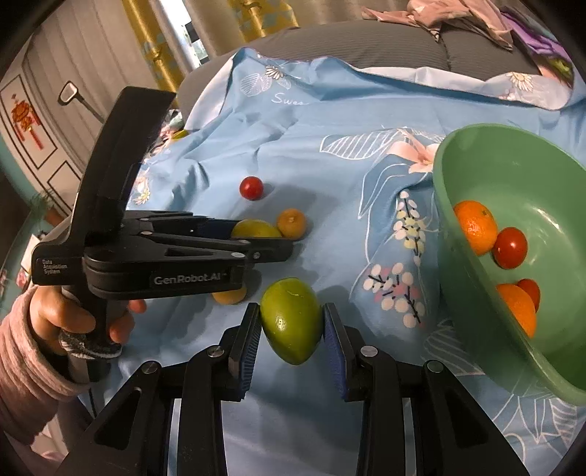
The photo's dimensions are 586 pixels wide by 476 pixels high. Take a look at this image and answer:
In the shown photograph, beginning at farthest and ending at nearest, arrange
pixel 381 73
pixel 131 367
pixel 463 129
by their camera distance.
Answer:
pixel 381 73 → pixel 131 367 → pixel 463 129

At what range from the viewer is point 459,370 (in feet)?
0.301

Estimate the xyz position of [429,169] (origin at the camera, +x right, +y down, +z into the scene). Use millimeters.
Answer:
(109, -64, 146)

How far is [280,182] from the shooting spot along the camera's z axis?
0.251m

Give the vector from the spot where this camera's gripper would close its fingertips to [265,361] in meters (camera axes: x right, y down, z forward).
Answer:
(-0.018, 0.036, 0.006)

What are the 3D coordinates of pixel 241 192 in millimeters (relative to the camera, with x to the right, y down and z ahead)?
(-57, -65, 243)

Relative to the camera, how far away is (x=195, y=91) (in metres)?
0.500

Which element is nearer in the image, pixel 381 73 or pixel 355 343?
pixel 355 343

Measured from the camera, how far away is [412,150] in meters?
0.184

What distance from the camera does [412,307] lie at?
99 mm

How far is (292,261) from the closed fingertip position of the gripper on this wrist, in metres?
0.060

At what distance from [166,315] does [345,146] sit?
25.3cm

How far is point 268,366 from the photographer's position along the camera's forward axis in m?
0.132

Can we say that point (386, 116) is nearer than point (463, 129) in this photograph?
No

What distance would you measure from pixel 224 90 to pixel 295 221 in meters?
0.516

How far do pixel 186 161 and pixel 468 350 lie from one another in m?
0.411

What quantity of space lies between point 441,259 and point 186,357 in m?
0.187

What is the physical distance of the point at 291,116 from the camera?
36.1 centimetres

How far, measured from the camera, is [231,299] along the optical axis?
16.2 cm

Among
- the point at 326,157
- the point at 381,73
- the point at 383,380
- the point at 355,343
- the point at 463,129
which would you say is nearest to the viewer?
the point at 383,380

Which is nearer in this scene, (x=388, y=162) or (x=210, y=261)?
(x=210, y=261)

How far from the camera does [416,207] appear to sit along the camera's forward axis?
0.138 metres

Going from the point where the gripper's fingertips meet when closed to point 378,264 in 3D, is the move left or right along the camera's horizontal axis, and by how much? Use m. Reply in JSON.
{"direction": "right", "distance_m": 0.053}

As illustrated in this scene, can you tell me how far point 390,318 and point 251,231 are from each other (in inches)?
4.72

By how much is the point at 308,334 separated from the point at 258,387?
2.07 inches

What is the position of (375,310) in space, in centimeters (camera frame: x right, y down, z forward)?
(4.5, 3.2, 11.3)

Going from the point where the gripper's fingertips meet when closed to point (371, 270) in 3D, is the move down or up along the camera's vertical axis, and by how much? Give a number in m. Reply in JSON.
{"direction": "up", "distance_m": 0.024}
